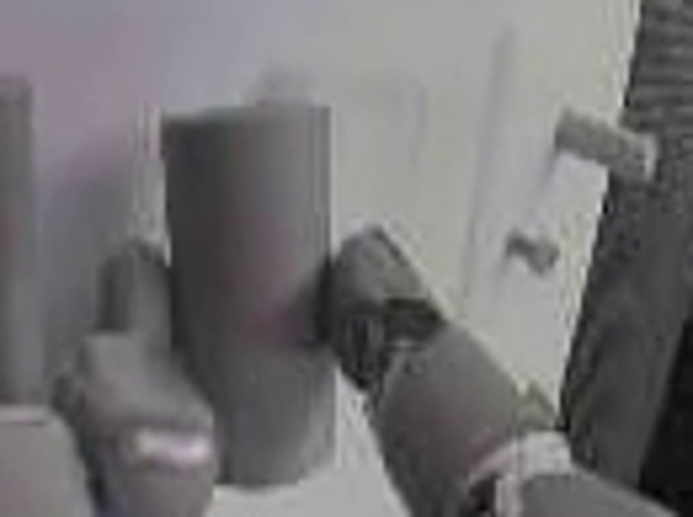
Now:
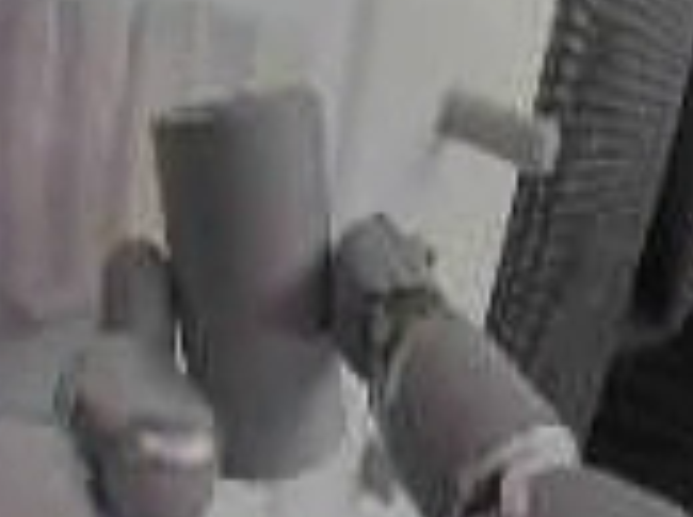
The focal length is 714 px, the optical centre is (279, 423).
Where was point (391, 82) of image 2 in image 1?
[514, 112]
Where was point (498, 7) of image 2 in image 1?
[590, 33]
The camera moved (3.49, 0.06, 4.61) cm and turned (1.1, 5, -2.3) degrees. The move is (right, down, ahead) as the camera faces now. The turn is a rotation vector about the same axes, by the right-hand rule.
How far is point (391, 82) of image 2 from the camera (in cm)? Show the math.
Match in image 1: (514, 112)
Lens distortion: too large to triangulate
Depth ≈ 21.9 cm
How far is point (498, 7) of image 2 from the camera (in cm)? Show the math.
Match in image 1: (590, 33)
Lens distortion: too large to triangulate
Depth ≈ 25.8 cm
